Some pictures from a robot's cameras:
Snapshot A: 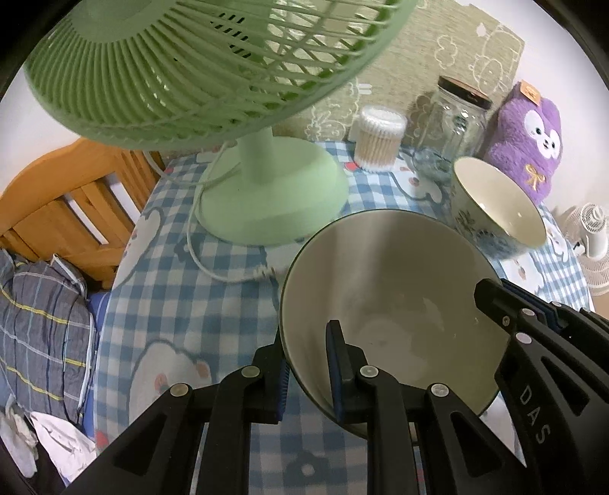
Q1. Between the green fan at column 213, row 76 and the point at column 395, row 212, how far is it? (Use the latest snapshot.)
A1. About 120 mm

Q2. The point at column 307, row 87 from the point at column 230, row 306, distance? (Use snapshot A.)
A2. About 159 mm

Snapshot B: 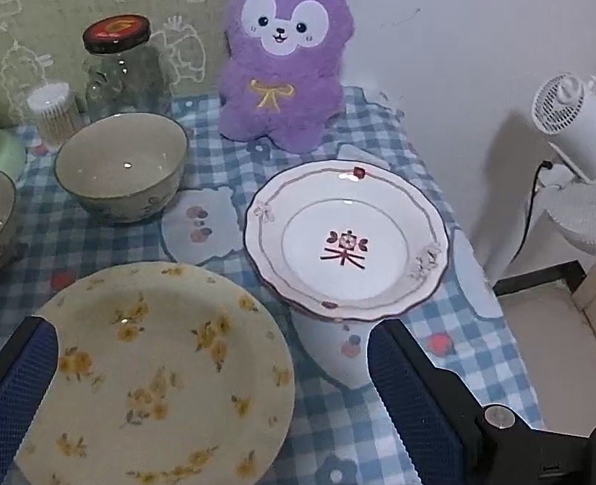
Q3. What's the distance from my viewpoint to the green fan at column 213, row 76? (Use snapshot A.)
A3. About 62 mm

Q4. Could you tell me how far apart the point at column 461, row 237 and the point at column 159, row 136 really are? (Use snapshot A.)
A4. About 184 mm

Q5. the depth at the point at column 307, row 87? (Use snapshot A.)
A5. About 90 mm

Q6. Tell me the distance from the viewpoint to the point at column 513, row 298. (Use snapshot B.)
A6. About 1264 mm

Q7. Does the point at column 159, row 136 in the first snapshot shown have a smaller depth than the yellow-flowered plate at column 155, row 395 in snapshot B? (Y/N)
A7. Y

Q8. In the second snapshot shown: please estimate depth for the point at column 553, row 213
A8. About 624 mm

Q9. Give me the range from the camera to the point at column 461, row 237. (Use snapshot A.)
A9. About 121 mm

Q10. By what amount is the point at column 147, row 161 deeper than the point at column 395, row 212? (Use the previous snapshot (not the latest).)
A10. About 125 mm

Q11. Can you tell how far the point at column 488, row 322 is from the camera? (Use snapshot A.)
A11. About 106 mm

